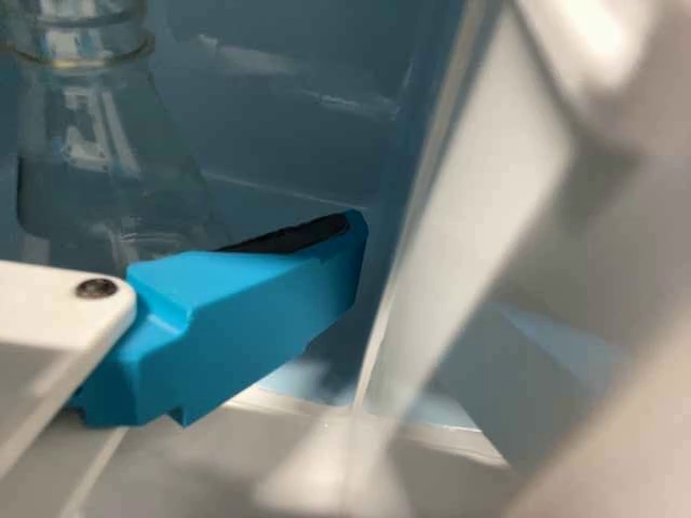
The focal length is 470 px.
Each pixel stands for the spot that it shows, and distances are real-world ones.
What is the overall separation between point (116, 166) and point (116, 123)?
0.012 meters

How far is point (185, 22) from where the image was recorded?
0.218 metres

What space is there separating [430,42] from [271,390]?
0.514 feet

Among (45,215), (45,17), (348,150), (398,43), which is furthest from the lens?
(348,150)

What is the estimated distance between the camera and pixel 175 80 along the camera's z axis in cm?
23.6

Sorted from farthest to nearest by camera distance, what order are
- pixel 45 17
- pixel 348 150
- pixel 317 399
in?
pixel 348 150, pixel 317 399, pixel 45 17

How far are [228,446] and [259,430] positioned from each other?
12mm

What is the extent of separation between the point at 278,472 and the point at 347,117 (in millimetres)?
163

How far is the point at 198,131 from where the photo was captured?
0.251 metres

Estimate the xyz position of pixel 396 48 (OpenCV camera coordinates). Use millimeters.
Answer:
(25, -94, 210)

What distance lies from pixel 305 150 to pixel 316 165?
0.034ft

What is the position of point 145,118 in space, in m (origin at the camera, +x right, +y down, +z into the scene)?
(-0.058, -0.042, 0.141)

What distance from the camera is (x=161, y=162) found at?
14.8 centimetres

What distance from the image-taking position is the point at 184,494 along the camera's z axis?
151mm

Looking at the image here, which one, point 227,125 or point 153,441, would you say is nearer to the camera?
point 153,441

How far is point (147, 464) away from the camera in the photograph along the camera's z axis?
0.156 m

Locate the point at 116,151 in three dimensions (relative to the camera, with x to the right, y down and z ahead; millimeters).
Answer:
(-65, -31, 137)

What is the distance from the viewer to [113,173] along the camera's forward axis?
139mm

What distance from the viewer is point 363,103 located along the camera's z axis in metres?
0.229

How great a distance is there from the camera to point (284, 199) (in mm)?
262

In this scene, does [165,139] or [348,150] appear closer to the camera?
[165,139]

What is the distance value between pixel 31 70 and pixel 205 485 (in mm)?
131

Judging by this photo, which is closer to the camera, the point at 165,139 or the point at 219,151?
the point at 165,139
